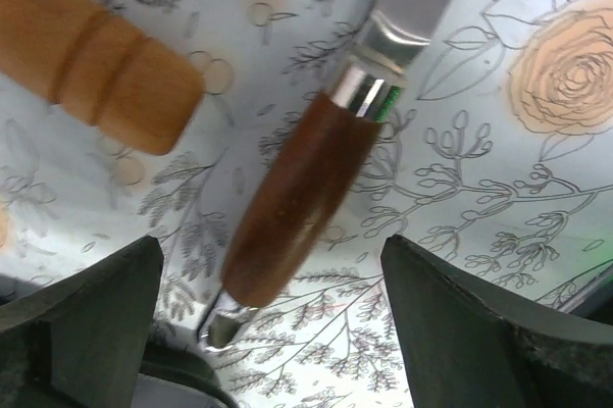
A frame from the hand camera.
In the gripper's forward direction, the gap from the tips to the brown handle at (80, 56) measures 0.8 cm.
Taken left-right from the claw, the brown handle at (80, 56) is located 4.4 cm left.
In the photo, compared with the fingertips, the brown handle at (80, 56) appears higher.
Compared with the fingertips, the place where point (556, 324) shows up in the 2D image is lower.
